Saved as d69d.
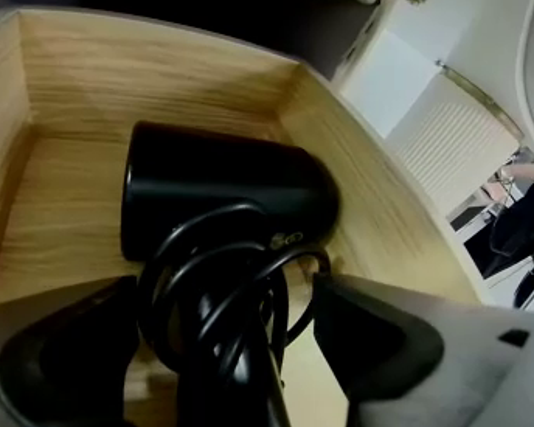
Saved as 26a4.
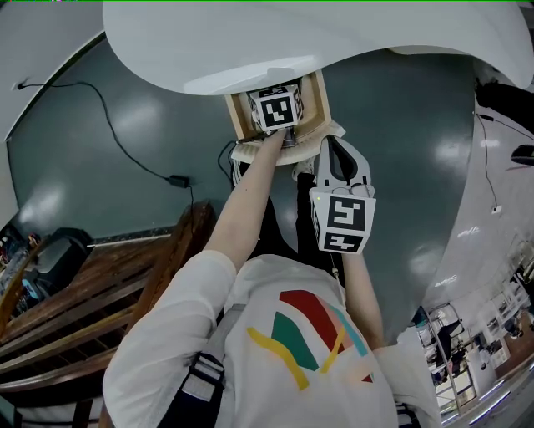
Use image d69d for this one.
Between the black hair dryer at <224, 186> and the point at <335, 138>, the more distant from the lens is the point at <335, 138>.
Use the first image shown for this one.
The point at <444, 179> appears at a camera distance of 20.8 in.
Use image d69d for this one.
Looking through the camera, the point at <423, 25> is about 20.4 in away.
